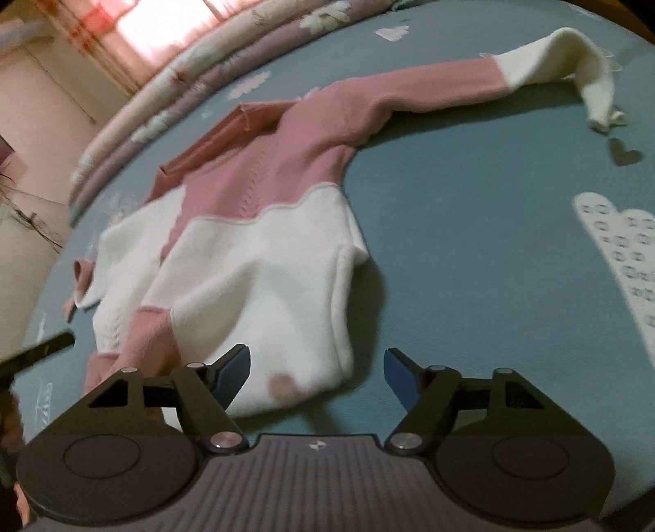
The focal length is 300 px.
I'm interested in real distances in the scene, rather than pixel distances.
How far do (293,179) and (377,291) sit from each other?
14.2 cm

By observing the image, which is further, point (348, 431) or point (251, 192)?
point (251, 192)

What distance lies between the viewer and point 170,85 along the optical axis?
79.7 centimetres

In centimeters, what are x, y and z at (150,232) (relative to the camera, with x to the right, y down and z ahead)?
(-25.6, -7.4, 41.4)

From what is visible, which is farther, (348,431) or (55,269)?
(55,269)

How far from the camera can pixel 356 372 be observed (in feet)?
0.56

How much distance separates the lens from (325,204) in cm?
23.4

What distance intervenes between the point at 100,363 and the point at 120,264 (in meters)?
0.18

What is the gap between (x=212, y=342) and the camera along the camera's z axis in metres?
0.22

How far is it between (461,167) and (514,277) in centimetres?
10.3

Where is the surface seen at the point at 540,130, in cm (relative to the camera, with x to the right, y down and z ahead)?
(19.1, -12.9, 18.6)

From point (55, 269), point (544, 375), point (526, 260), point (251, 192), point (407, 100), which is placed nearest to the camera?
point (544, 375)

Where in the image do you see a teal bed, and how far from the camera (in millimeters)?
(471, 254), 173 millimeters

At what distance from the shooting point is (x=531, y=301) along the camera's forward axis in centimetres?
14.0

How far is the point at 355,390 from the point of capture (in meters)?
0.17

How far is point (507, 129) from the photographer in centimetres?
20.4

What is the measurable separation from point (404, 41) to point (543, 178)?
427 mm

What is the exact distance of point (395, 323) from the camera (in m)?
0.18
